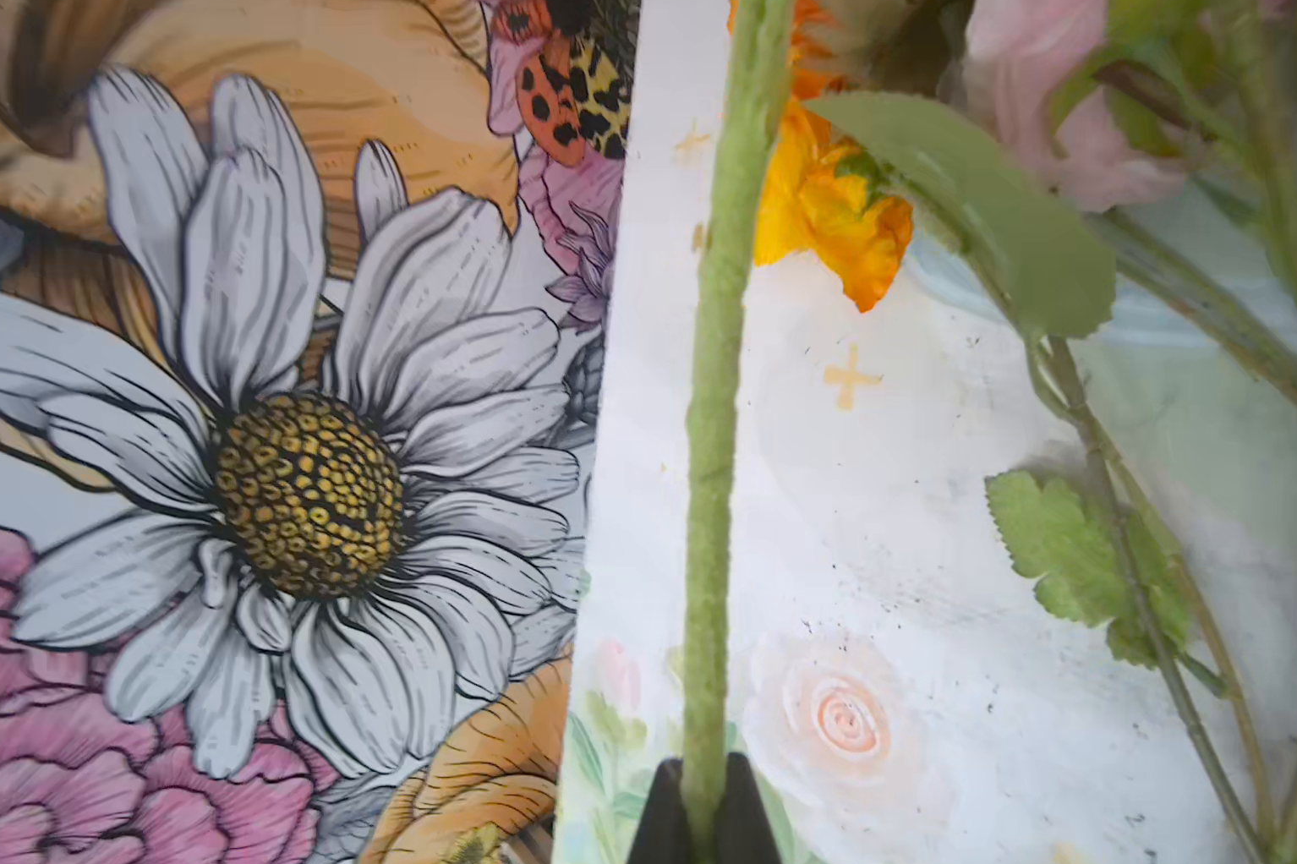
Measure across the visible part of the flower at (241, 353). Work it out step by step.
Physical span ≈ 33.3 cm
Endpoints: (147, 78), (383, 770)
Span in the image = sqrt((383 - 147)^2 + (770 - 78)^2) = 731 px
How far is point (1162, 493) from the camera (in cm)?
16.6
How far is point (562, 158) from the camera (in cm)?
33.4
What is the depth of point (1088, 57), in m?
0.130
